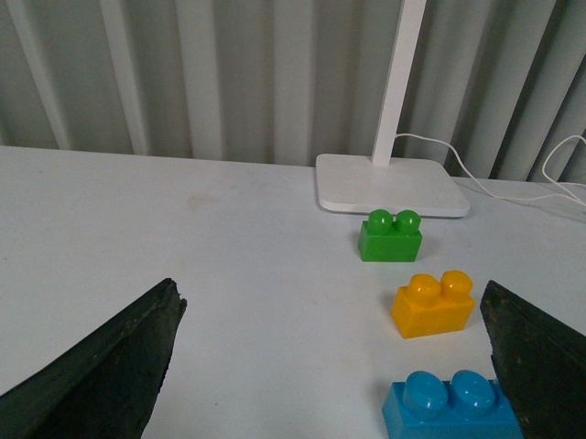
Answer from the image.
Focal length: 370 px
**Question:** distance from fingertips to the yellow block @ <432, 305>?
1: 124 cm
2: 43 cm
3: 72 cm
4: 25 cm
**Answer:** 4

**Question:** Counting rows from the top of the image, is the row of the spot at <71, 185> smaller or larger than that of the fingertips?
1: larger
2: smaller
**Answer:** 2

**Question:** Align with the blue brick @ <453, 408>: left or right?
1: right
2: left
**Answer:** 1

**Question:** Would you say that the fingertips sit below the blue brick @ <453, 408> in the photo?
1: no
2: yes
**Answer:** 1

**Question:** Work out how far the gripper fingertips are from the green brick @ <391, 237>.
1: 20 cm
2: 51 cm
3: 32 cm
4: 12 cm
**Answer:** 3

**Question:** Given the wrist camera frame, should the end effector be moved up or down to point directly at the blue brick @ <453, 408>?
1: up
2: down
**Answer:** 2

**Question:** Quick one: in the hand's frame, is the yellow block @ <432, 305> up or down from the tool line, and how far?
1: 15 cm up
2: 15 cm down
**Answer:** 2

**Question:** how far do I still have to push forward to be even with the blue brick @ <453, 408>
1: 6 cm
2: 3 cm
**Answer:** 1

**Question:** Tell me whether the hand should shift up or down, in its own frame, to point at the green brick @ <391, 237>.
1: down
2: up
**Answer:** 1

